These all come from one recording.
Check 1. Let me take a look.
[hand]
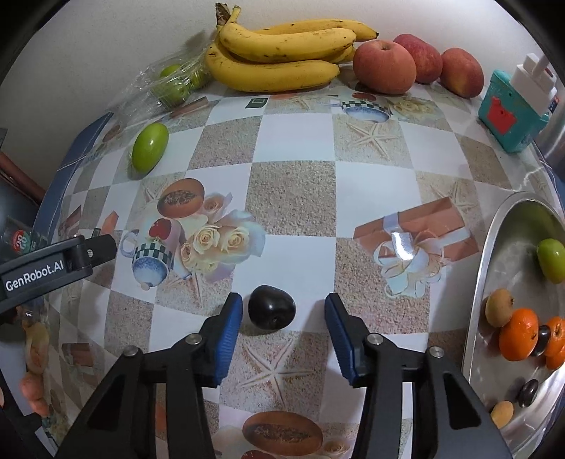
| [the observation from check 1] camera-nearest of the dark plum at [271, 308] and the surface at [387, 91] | The dark plum at [271, 308] |
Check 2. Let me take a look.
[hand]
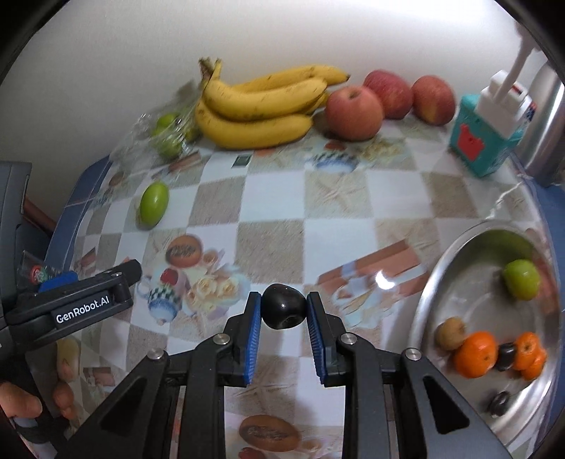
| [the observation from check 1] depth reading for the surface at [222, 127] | 0.194 meters |
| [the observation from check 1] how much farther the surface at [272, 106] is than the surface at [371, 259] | 0.063 meters |
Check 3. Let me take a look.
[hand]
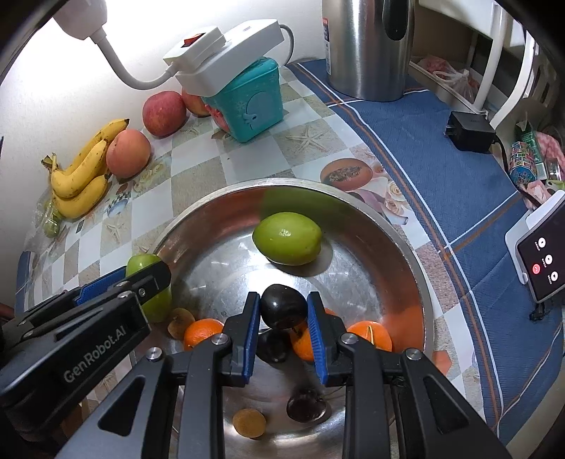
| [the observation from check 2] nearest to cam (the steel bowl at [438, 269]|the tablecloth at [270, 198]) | The steel bowl |
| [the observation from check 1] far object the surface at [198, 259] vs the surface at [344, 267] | The surface at [198, 259] |
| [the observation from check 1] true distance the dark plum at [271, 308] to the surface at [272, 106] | 0.194 meters |
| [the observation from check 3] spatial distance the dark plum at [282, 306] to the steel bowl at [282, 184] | 0.096 meters |
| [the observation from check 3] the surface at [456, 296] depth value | 0.136 meters |
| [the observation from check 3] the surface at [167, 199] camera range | 0.222 meters |
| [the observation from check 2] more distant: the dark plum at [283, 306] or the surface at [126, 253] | The surface at [126, 253] |
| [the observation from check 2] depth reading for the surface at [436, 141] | 0.217 meters |
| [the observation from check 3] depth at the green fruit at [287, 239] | 0.149 meters |
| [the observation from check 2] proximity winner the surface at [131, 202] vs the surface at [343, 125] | The surface at [343, 125] |
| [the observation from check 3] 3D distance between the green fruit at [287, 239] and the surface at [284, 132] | 0.151 meters |
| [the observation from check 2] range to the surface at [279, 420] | 0.135 meters |
